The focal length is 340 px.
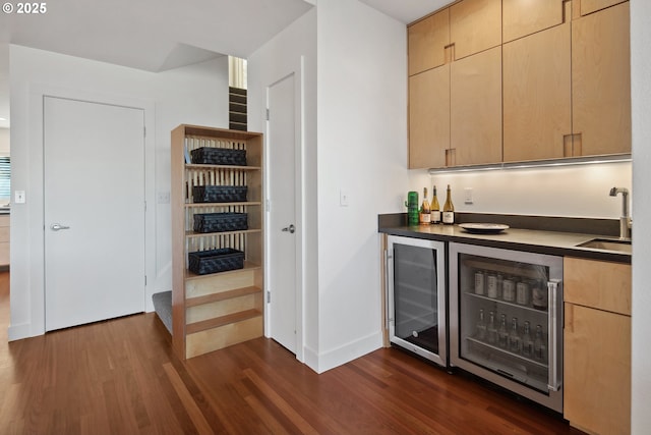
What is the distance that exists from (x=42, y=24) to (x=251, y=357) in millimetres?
2864

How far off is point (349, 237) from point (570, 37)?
5.67ft

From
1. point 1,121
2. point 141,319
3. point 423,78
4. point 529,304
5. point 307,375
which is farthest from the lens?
point 1,121

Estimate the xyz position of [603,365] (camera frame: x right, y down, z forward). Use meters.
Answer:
(1.25, 0.66, 1.52)

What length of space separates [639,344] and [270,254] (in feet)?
7.41

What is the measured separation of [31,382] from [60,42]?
255 cm

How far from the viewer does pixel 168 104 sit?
11.6 ft

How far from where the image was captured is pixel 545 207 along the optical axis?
228 cm

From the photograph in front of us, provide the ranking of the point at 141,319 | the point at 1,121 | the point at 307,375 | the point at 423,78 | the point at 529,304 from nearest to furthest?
the point at 529,304, the point at 307,375, the point at 423,78, the point at 141,319, the point at 1,121

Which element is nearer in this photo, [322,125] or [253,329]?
[322,125]

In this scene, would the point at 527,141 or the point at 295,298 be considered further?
the point at 295,298

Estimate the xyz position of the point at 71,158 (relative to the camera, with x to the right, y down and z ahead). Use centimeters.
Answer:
(-228, -53, 304)

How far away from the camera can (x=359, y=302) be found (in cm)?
246

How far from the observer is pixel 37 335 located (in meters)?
2.88

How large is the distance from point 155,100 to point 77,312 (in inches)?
85.0

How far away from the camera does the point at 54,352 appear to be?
256cm

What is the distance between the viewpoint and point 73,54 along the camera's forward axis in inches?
117

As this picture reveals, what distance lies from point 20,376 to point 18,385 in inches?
5.8

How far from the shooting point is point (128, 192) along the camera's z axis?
10.9 feet

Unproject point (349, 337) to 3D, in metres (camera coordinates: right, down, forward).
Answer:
(0.17, 0.85, 2.39)

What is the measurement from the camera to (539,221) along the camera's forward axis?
7.54 ft

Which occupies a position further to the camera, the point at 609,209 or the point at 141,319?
the point at 141,319

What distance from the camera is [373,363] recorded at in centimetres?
235
